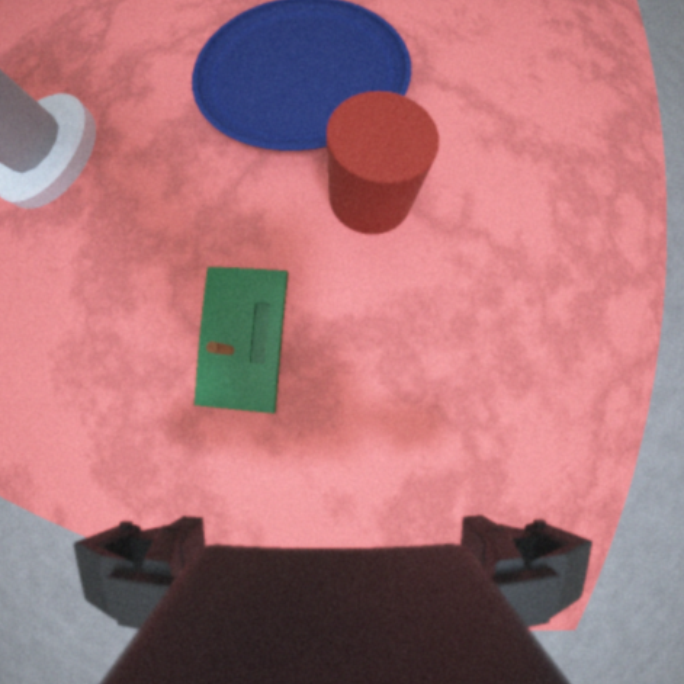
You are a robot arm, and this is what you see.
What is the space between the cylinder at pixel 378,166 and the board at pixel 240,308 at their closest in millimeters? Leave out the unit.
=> 43
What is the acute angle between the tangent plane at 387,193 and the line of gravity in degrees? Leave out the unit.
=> 0
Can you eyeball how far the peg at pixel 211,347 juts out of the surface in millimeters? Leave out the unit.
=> 35
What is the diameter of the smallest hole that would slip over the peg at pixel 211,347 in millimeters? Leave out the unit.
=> 5
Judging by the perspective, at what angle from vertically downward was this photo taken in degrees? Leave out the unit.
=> 4
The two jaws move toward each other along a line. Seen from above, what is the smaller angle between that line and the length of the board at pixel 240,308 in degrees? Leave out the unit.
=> 85
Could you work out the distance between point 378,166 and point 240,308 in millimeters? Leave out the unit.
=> 109
